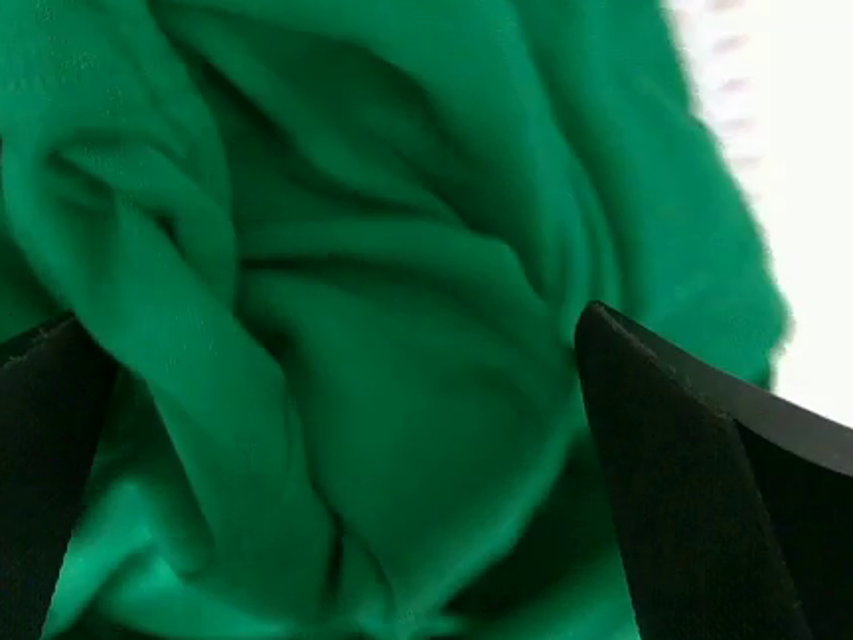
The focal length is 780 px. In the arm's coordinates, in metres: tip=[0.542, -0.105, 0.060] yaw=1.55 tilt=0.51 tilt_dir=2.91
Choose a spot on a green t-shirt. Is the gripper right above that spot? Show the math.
Green t-shirt: at (320, 103)
Going straight down, the gripper lands at: (346, 315)
Error right in the picture ≈ -0.004 m
Error up in the picture ≈ 0.042 m
Picture right, in the arm's axes = (cos(yaw), sin(yaw)) = (cos(1.55), sin(1.55)) = (0.021, 1.000)
Picture up, in the arm's axes = (-sin(yaw), cos(yaw)) = (-1.000, 0.021)
Move = error right × picture right + error up × picture up = -0.004 × (0.021, 1.000) + 0.042 × (-1.000, 0.021) = (-0.042, -0.003) m
New position = tip + move = (0.542, -0.105) + (-0.042, -0.003) = (0.500, -0.108) m
Distance to move = √((-0.042)² + (-0.003)²) = 0.042 m
Lined up (within 0.02 m)? 0.042 ≥ 0.02, so no
